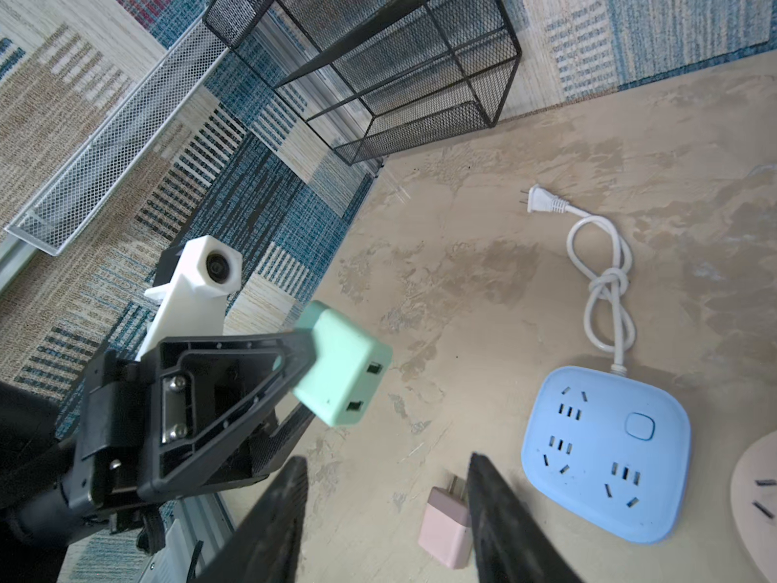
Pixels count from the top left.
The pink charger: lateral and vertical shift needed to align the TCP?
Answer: The alignment correction needed for the pink charger in the gripper's own frame is 53 millimeters to the right and 203 millimeters down.
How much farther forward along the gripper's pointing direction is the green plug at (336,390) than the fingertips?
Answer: Depth-wise, along the approach, the green plug at (336,390) lies in front of the fingers by 47 millimeters.
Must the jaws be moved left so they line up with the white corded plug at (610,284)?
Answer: no
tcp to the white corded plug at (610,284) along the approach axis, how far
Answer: Looking down the gripper's axis, the fingertips are behind the white corded plug at (610,284) by 210 millimeters.
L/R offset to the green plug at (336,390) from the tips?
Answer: The side-to-side move that centers the gripper on the green plug at (336,390) is 21 millimeters to the left.
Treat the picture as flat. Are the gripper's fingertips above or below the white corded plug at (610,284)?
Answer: The gripper's fingertips appear below the white corded plug at (610,284) in the picture.
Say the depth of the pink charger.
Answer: The image puts the pink charger at a depth of 282 millimeters.
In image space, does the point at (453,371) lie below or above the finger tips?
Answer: The point at (453,371) appears above the finger tips in the photo.
